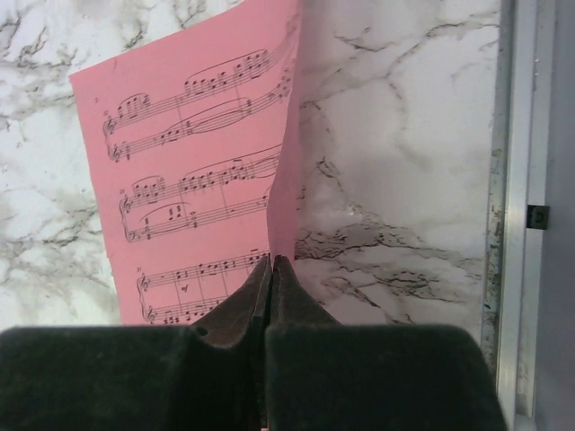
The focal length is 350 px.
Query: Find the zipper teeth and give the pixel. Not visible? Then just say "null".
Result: null
